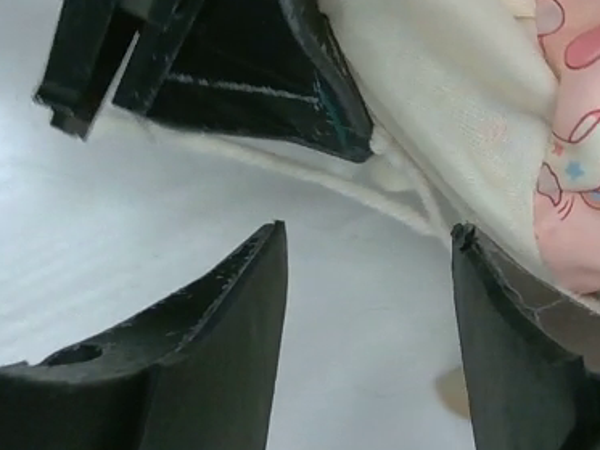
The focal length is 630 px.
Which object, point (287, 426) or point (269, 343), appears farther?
point (287, 426)

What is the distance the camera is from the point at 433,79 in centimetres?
16.2

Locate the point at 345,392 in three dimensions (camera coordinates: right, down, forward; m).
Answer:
(0.021, 0.076, 0.293)

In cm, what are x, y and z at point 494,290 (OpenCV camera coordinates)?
(3.2, 1.1, 10.0)

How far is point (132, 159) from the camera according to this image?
282 millimetres

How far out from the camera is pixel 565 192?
0.505ft

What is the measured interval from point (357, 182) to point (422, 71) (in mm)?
80

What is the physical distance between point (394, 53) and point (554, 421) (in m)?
0.118

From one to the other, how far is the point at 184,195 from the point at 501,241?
0.158 meters

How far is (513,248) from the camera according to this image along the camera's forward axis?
166 mm

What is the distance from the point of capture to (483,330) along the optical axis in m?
0.106

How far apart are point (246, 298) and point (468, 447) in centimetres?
23.9

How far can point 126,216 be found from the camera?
0.281 m

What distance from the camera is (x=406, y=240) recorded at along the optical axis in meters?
0.300

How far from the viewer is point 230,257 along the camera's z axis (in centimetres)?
12.3

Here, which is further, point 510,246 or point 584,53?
point 510,246

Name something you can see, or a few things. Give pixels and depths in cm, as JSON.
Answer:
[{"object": "frill", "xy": [443, 50], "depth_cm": 15.9}]

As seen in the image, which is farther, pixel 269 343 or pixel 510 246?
pixel 510 246
